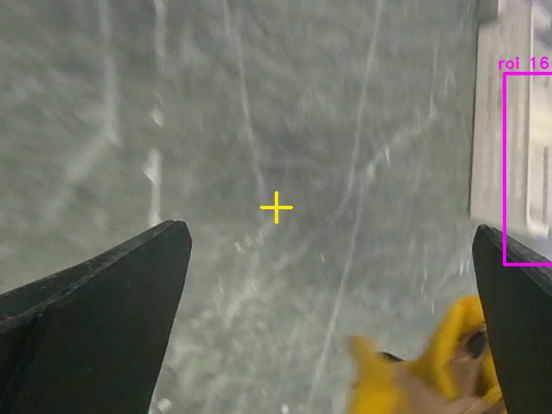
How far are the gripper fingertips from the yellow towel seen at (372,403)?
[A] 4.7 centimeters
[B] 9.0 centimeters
B
